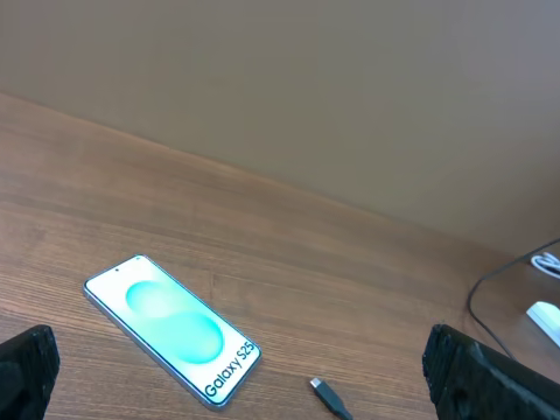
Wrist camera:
[request] Is it wrong to say the power strip isn't to the right of the phone?
[reply] yes
[request] A sideways reach starts at the phone and ends at the power strip. Which image direction is that, right or left?
[reply] right
